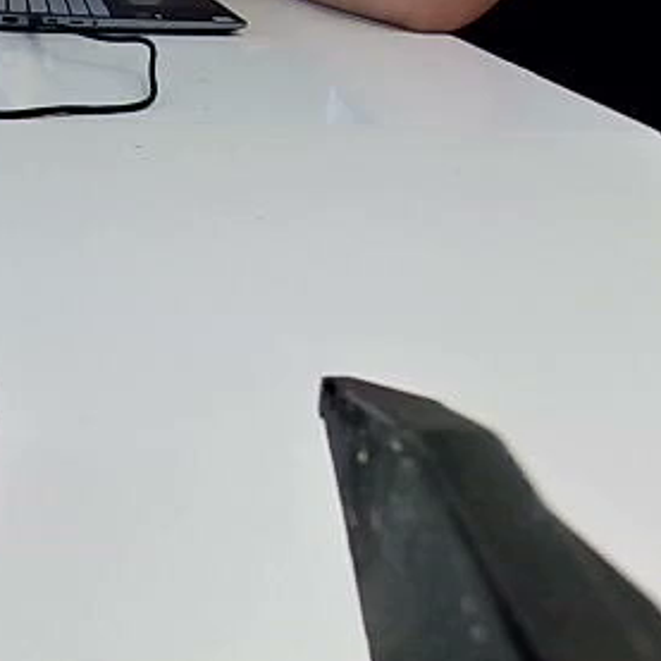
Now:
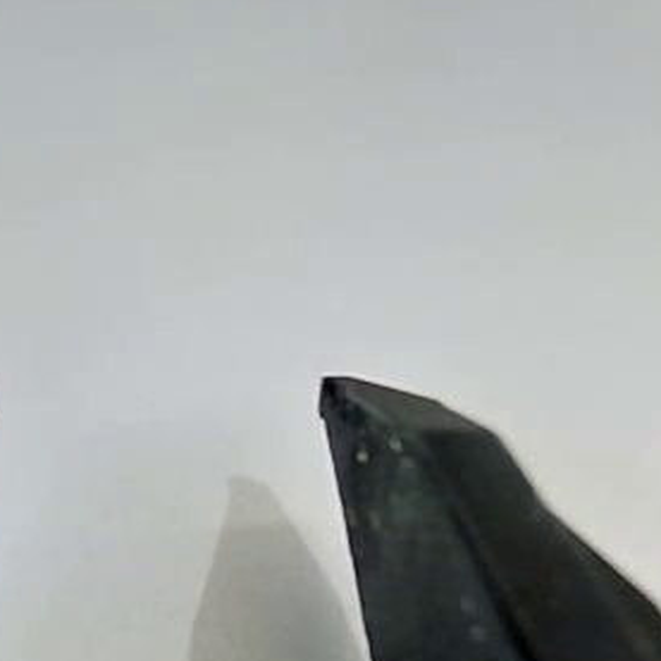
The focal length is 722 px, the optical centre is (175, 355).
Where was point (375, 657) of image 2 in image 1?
on the gripper
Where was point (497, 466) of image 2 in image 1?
on the gripper
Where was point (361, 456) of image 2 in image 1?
on the gripper
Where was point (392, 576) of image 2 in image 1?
on the gripper
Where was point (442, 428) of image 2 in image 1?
on the gripper
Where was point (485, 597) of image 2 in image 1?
on the gripper
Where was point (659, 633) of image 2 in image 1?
on the gripper
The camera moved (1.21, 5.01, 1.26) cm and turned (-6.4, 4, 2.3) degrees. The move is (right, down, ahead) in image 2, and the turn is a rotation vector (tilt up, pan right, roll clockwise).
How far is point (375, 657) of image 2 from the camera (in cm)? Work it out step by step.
Match in image 1: it moves with the camera, so can't triangulate
Estimated depth ≈ 8.6 cm
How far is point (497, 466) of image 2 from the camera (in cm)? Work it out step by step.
Match in image 1: it moves with the camera, so can't triangulate
Estimated depth ≈ 7.0 cm
